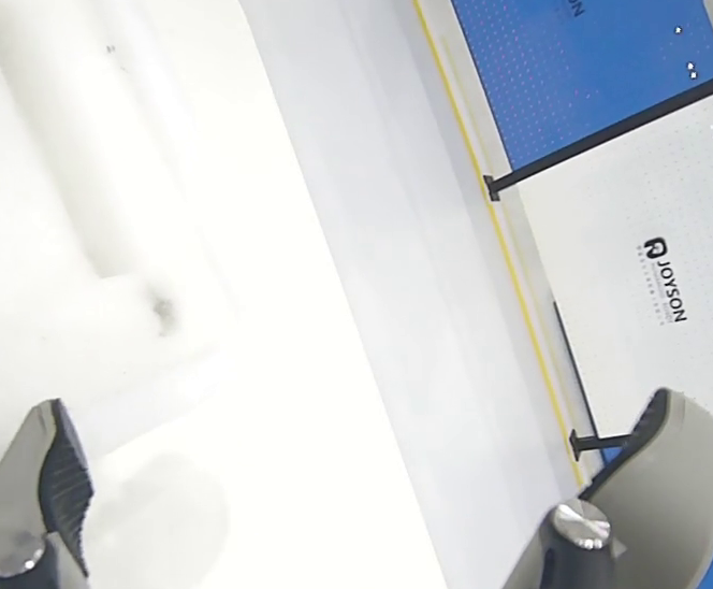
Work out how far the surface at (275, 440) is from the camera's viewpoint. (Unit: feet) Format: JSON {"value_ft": 0.9}
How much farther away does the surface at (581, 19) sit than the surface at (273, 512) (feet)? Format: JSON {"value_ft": 7.7}
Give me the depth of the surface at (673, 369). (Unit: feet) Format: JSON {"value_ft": 8.4}
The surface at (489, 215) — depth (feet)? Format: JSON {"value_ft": 9.1}
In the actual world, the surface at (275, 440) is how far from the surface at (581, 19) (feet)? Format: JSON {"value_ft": 9.4}
